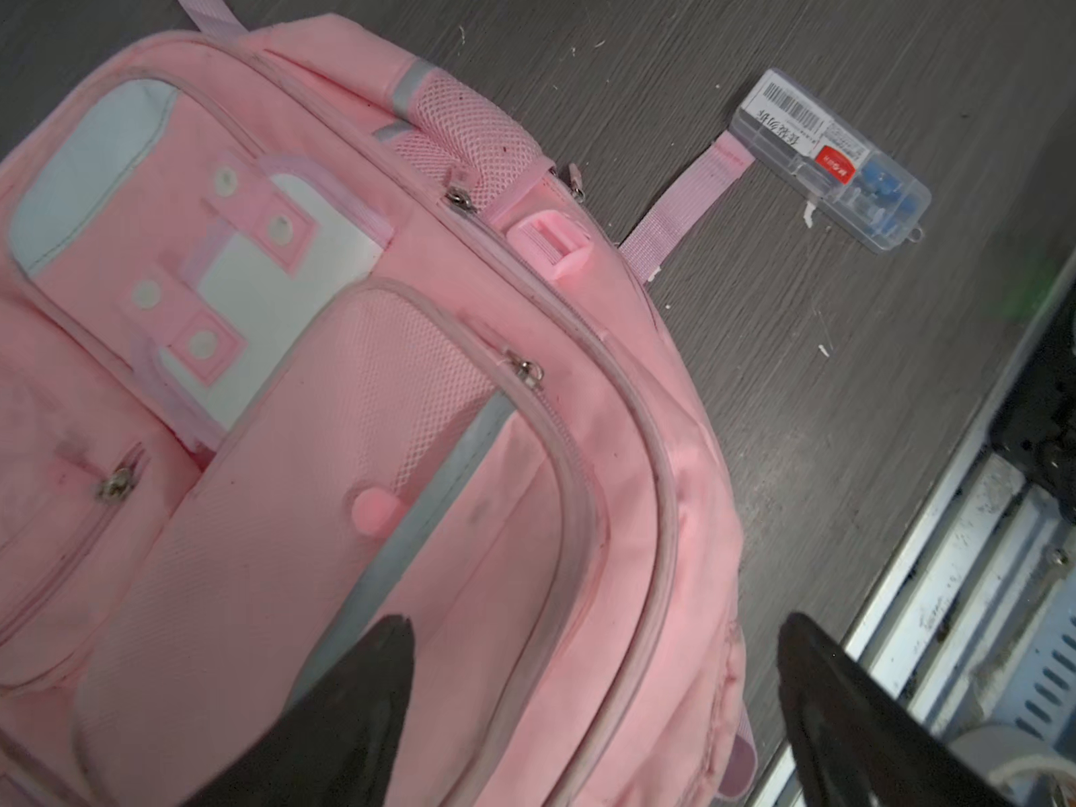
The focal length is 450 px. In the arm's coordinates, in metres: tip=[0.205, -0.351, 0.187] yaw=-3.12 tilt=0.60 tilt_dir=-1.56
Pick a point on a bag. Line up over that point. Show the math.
Bag: at (345, 420)
Going straight down, the gripper lands at: (581, 580)
Error right in the picture: about -0.088 m
Error up in the picture: about 0.050 m
Picture right, in the arm's axes = (cos(yaw), sin(yaw)) = (cos(-3.12), sin(-3.12)) = (-1.000, -0.022)
Picture up, in the arm's axes = (-sin(yaw), cos(yaw)) = (0.022, -1.000)
Move = error right * picture right + error up * picture up = -0.088 * (-1.000, -0.022) + 0.050 * (0.022, -1.000) = (0.089, -0.048) m
Goal = tip + move = (0.205, -0.351) + (0.089, -0.048) = (0.294, -0.399) m
Length of the move = sqrt(0.089^2 + (-0.048)^2) = 0.101 m
Lined up to begin with (within 0.02 m)? 0.101 >= 0.02, so no
